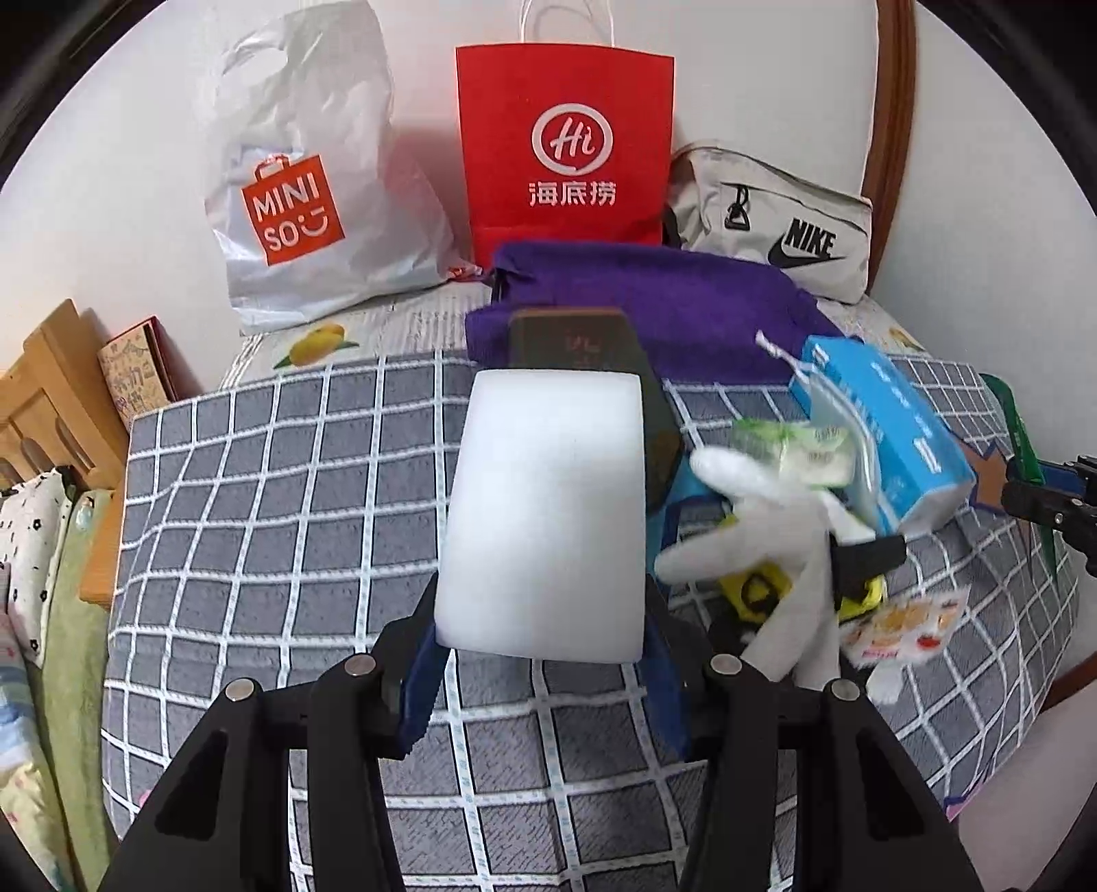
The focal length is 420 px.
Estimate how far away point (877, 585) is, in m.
0.161
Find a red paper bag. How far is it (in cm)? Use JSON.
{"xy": [566, 145], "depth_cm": 34.0}
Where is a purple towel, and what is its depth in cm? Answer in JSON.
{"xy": [686, 309], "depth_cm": 37.9}
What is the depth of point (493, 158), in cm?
34.7
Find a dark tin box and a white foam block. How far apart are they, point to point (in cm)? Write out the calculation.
Dark tin box: pixel (583, 340), depth ≈ 22.9 cm
White foam block: pixel (549, 508), depth ≈ 10.1 cm
Gap in the image plane ≈ 8.8 cm
Depth gap = 22.9 − 10.1 = 12.8 cm
Straight-line distance = √(gap in the image plane² + depth gap²) = √(8.8² + 12.8²) = 15.5 cm
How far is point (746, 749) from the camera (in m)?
0.051
